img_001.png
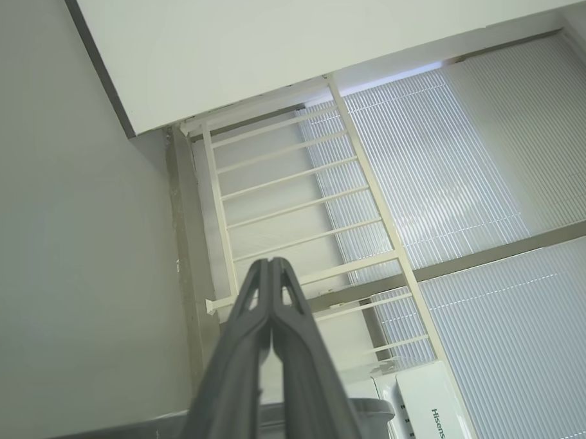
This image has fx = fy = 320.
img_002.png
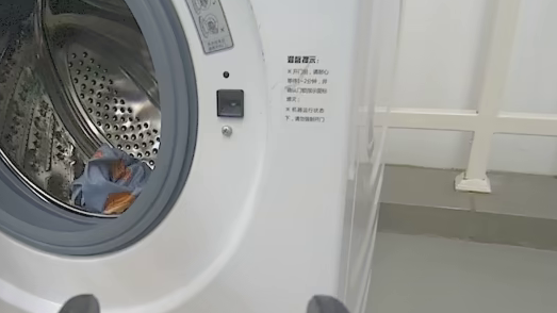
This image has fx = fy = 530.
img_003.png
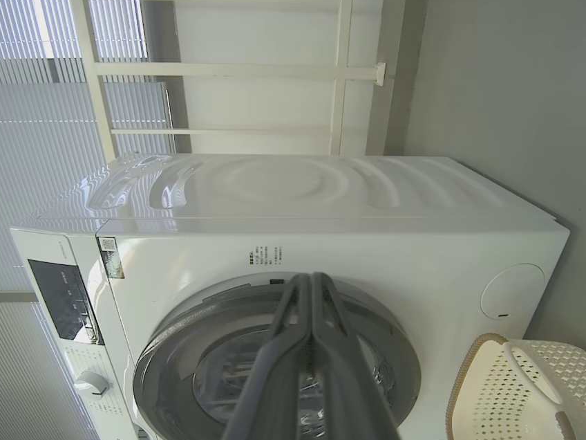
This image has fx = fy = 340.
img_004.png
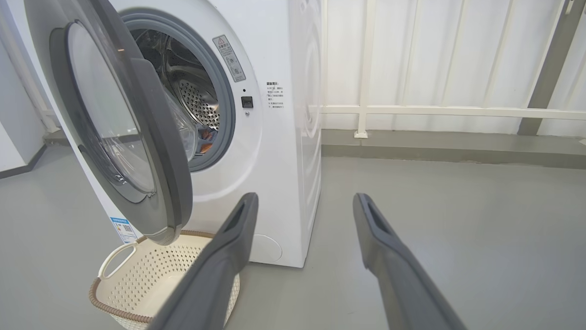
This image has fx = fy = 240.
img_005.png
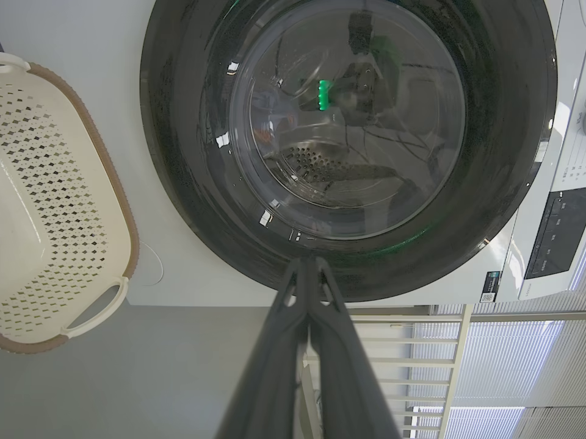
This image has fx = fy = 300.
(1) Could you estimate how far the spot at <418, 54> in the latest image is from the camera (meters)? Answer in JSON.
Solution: {"value_m": 0.3}
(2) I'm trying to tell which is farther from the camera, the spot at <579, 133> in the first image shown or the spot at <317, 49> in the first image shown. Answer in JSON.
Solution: {"value": "spot at <579, 133> in the first image shown"}
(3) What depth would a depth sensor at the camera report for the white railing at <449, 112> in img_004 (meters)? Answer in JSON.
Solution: {"value_m": 1.1}
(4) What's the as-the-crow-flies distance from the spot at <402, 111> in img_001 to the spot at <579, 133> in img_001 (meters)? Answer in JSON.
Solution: {"value_m": 1.0}
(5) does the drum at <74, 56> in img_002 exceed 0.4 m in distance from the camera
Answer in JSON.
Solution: {"value": true}
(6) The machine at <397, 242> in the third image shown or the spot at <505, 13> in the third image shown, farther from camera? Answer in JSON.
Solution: {"value": "spot at <505, 13> in the third image shown"}
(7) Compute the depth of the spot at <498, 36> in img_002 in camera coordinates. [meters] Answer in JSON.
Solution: {"value_m": 1.1}
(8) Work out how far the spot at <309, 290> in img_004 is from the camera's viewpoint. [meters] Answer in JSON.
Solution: {"value_m": 0.6}
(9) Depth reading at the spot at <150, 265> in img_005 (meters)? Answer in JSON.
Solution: {"value_m": 0.5}
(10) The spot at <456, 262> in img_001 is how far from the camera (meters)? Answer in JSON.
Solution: {"value_m": 1.7}
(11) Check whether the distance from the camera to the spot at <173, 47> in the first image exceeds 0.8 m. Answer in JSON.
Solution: {"value": true}
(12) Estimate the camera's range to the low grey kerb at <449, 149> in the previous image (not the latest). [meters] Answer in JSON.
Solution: {"value_m": 1.1}
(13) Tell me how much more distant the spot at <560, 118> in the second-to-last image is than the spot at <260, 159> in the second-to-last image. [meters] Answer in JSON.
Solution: {"value_m": 0.6}
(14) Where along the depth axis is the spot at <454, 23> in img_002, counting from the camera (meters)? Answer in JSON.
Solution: {"value_m": 1.1}
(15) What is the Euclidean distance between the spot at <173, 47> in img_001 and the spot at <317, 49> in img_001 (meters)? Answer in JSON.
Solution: {"value_m": 0.6}
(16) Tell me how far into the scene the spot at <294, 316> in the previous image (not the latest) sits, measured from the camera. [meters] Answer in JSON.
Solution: {"value_m": 0.5}
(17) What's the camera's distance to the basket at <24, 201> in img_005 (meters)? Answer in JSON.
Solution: {"value_m": 0.4}
